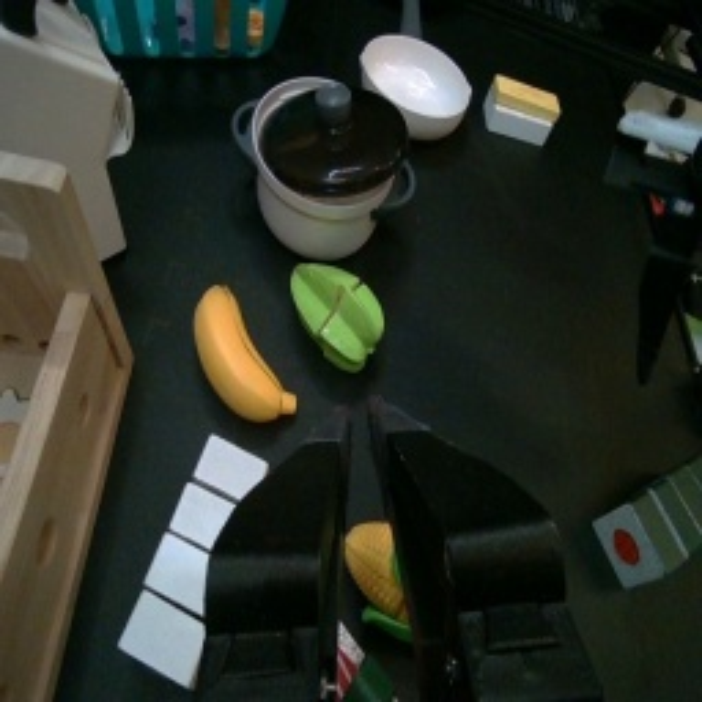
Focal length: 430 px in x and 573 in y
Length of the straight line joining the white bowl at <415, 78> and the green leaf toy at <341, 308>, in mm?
338 millimetres

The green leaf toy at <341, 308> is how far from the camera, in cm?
34.4 centimetres

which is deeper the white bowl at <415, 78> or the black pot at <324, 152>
The white bowl

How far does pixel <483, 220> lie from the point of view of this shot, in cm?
47.7 centimetres

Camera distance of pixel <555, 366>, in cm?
41.3 centimetres

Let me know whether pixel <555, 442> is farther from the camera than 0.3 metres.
Yes

